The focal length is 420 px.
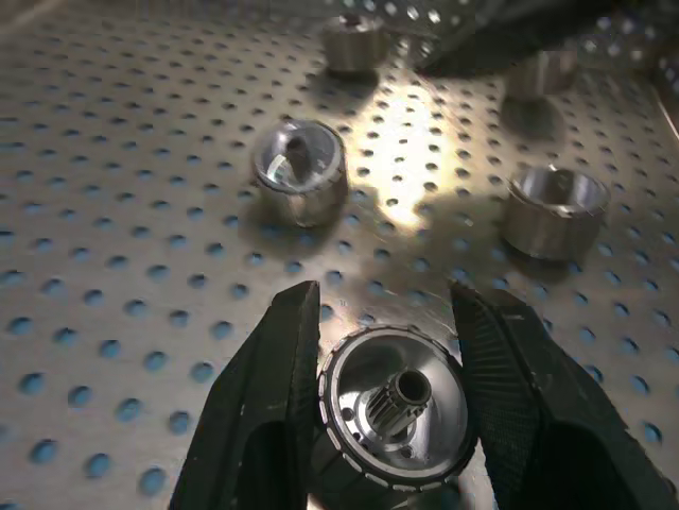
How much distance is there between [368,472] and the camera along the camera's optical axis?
0.272 feet

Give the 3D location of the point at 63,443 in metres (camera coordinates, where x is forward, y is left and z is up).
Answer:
(0.114, 0.077, -0.052)

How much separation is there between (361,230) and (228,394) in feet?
0.36

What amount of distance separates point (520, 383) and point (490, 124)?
7.47 inches

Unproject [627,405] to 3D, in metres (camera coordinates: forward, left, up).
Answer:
(0.131, -0.091, -0.047)

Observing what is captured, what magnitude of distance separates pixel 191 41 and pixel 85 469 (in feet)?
0.79

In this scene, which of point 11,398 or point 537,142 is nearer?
point 11,398

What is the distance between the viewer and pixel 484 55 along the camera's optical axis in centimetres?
11.7

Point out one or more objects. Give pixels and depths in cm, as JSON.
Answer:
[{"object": "metal roller", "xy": [397, 421], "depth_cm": 9.1}]

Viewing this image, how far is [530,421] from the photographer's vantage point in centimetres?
6.6

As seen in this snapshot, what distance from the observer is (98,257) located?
0.500 ft

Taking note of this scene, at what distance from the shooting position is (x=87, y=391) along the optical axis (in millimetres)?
123

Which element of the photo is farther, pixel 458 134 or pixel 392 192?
pixel 458 134

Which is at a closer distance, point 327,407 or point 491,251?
point 327,407

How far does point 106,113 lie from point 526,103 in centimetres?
22.9

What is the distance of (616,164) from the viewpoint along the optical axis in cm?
21.3

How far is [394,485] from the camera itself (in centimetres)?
8.2

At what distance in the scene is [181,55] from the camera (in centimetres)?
24.4
